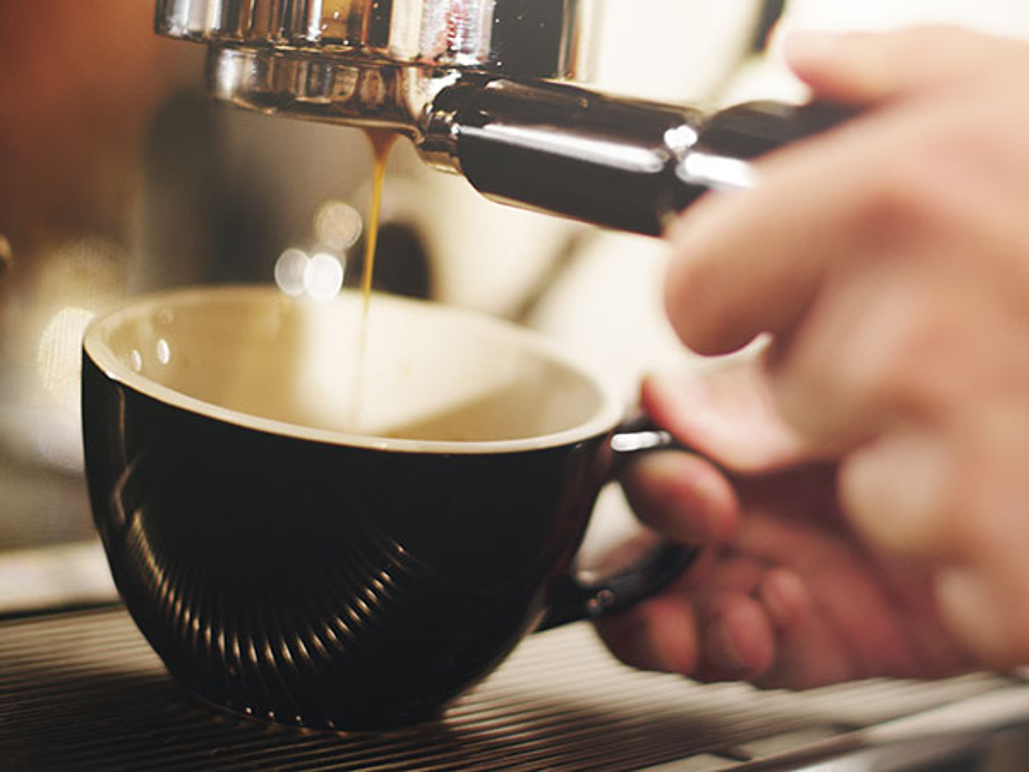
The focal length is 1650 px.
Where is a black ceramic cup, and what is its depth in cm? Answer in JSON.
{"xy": [345, 494], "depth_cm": 28.3}
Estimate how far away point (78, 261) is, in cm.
37.7
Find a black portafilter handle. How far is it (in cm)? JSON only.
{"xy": [613, 150], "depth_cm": 25.9}
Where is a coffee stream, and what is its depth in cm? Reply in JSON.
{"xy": [371, 242], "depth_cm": 34.8}
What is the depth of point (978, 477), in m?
0.228
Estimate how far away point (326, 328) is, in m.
0.371
